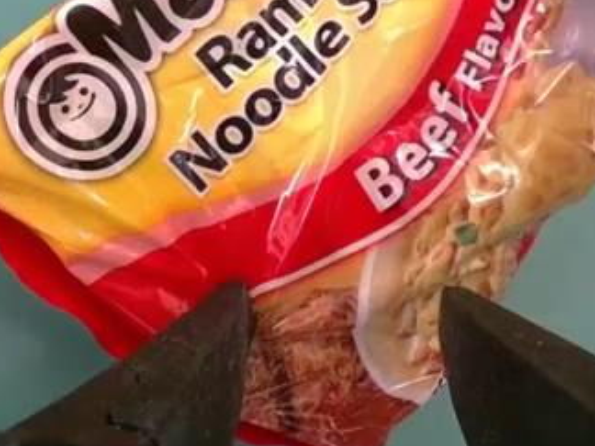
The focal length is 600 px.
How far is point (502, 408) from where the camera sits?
0.082m

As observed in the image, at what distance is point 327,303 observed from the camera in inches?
3.89

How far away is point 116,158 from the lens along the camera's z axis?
0.089 meters

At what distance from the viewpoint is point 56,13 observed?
8.5 cm

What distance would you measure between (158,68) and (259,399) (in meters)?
0.055

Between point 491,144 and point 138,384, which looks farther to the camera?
point 491,144

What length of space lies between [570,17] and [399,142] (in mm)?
41

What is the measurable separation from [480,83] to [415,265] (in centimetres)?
3.3

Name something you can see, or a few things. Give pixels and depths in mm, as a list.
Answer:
- ramen packet [331,353]: 100 mm

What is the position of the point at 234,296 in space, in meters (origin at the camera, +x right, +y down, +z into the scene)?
(-0.010, 0.012, 0.095)

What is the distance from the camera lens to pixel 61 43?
85 mm

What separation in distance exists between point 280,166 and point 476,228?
36 millimetres

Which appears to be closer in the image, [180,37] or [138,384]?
[138,384]

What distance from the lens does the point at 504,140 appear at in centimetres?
10.3

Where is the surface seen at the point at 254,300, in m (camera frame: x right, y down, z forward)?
(-0.007, 0.012, 0.096)

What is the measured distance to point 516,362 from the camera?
7.8 centimetres

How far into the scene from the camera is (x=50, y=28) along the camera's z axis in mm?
84
